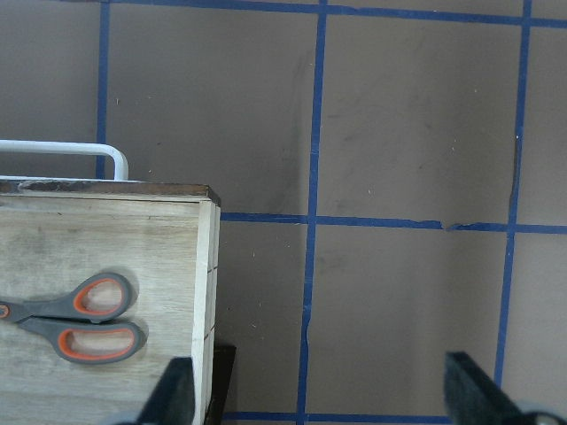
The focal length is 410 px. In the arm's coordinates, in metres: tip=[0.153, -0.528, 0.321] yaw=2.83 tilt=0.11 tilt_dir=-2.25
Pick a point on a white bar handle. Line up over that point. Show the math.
White bar handle: pixel (19, 146)
Spot straight below the gripper: (287, 262)
Offset right in the picture: about -0.221 m
Offset up in the picture: about 0.116 m
Picture right, in the arm's axes = (cos(yaw), sin(yaw)) = (cos(2.83), sin(2.83)) = (-0.952, 0.307)
Picture up, in the arm's axes = (-sin(yaw), cos(yaw)) = (-0.307, -0.952)
Move = offset right * picture right + offset up * picture up = -0.221 * (-0.952, 0.307) + 0.116 * (-0.307, -0.952) = (0.175, -0.178) m
New position = tip + move = (0.153, -0.528) + (0.175, -0.178) = (0.328, -0.706) m
Length of the move = sqrt(0.175^2 + (-0.178)^2) = 0.250 m
Lined up already (within 0.02 m)? 0.250 >= 0.02, so no
